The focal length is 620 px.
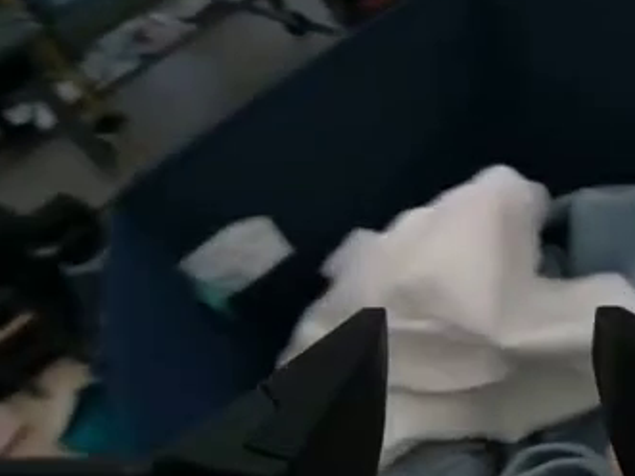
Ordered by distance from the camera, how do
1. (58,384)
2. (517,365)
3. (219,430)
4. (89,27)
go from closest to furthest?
(219,430) → (517,365) → (58,384) → (89,27)

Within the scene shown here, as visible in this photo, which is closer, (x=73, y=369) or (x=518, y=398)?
(x=518, y=398)

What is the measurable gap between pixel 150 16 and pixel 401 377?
253.0 centimetres

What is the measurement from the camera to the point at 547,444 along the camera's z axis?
0.793 ft

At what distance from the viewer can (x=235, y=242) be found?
0.344 metres

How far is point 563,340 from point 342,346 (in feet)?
0.574

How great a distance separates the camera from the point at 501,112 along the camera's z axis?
1.195 feet

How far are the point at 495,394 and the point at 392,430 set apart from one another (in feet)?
0.150

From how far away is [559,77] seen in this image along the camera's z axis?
32.1 cm

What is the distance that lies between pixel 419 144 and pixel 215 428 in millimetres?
312

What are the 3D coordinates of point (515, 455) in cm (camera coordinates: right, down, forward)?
(8.2, 9.1, 25.1)

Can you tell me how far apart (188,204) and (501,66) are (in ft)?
0.618

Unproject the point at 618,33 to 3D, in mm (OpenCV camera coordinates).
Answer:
(142, -97, 274)

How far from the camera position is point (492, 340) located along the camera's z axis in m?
0.238

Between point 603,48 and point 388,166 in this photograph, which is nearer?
point 603,48

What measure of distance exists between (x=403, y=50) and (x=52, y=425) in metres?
0.504

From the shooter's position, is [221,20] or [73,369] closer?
[73,369]

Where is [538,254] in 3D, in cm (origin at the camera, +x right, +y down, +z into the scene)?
(10.3, 0.8, 27.9)

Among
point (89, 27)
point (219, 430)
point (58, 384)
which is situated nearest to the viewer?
point (219, 430)

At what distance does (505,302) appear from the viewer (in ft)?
0.797

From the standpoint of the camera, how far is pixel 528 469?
237 mm

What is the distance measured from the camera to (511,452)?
0.839 ft

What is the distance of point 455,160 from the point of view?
14.91 inches
